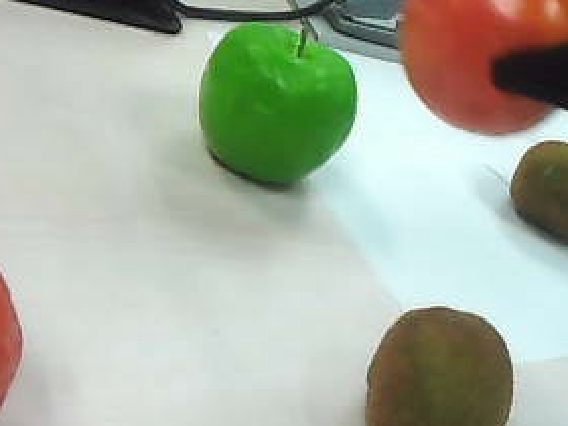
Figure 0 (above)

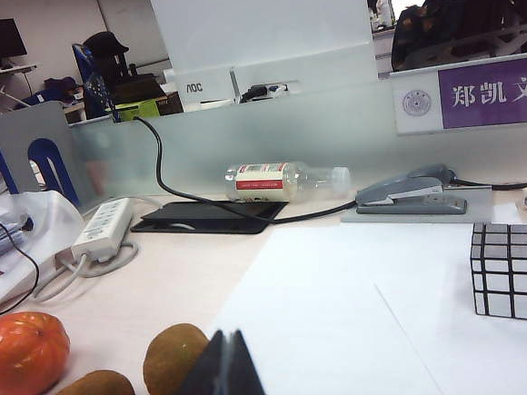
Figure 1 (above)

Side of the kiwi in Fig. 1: left.
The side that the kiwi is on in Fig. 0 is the right.
